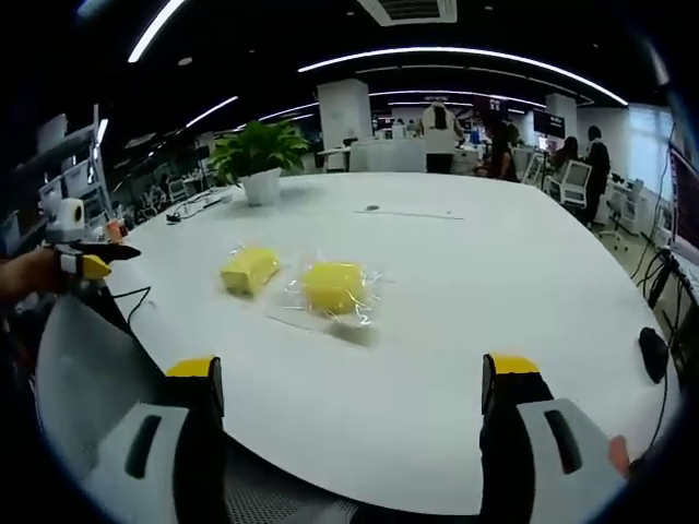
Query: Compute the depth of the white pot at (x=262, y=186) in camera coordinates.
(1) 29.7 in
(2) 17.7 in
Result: (1)
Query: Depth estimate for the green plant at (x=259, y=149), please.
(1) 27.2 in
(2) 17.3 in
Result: (1)
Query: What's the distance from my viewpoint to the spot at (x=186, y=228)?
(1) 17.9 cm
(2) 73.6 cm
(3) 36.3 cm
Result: (2)
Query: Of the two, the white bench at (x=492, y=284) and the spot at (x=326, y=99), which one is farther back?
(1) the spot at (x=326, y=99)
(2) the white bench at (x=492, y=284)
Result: (1)
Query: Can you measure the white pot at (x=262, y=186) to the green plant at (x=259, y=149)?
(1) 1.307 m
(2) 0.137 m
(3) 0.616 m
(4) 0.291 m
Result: (2)
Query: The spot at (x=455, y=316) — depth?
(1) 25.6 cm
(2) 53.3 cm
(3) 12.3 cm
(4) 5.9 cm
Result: (1)
